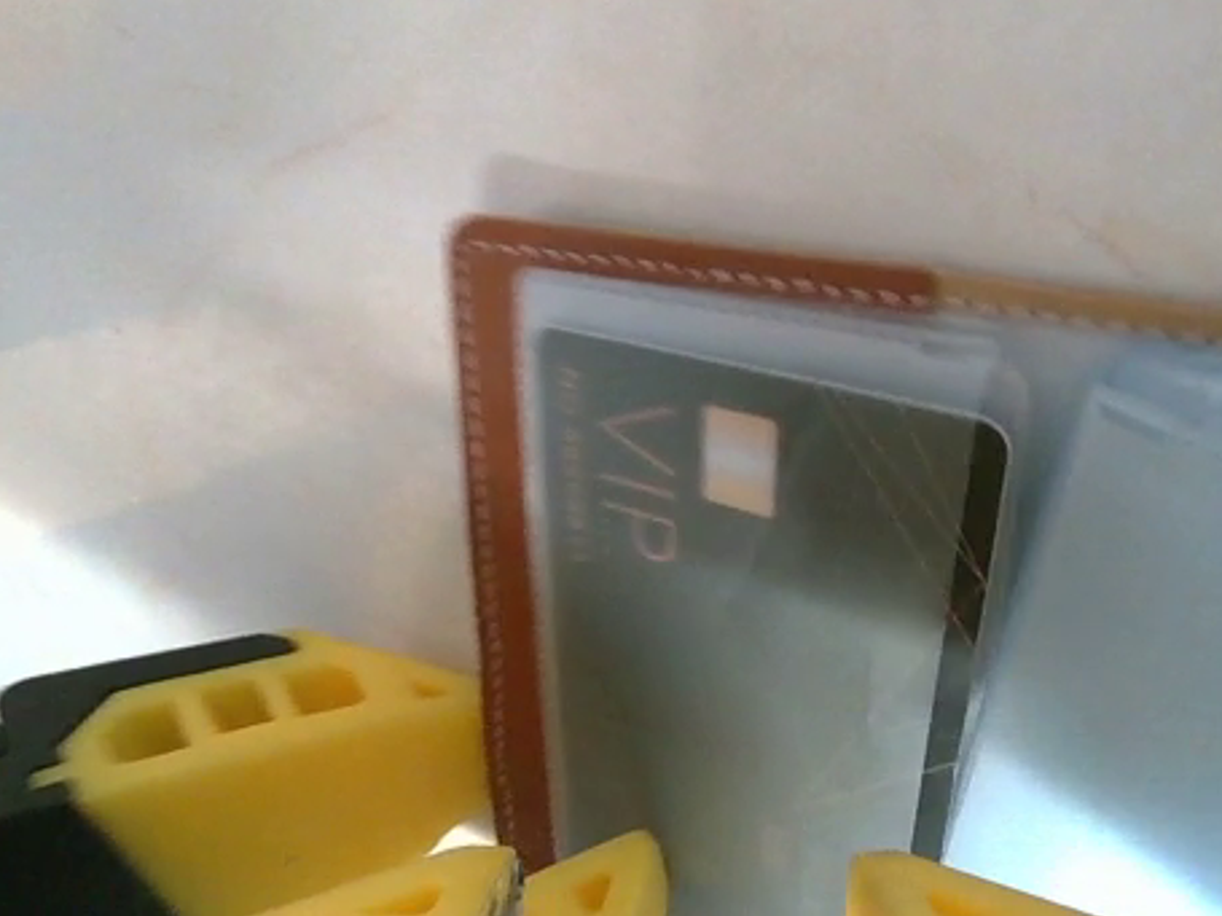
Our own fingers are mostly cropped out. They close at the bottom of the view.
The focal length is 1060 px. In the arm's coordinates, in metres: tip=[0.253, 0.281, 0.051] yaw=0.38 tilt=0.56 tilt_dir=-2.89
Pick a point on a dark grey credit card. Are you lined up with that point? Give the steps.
Dark grey credit card: pixel (766, 543)
Going straight down, the gripper lands at: (830, 728)
Offset right in the picture ≈ -0.009 m
Offset up in the picture ≈ 0.021 m
Picture right, in the arm's axes = (cos(yaw), sin(yaw)) = (cos(0.38), sin(0.38)) = (0.929, 0.371)
Picture up, in the arm's axes = (-sin(yaw), cos(yaw)) = (-0.371, 0.929)
Move = offset right × picture right + offset up × picture up = -0.009 × (0.929, 0.371) + 0.021 × (-0.371, 0.929) = (-0.016, 0.016) m
New position = tip + move = (0.253, 0.281) + (-0.016, 0.016) = (0.237, 0.297) m
Distance to move = √((-0.016)² + 0.016²) = 0.023 m
Lined up (within 0.02 m)? 0.023 ≥ 0.02, so no
